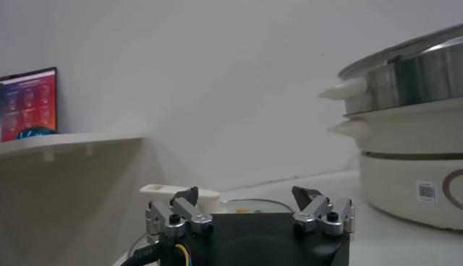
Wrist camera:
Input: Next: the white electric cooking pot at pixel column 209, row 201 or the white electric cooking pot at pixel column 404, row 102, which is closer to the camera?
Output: the white electric cooking pot at pixel column 404, row 102
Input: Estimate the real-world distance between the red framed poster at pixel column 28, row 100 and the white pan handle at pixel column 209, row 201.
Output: 637 mm
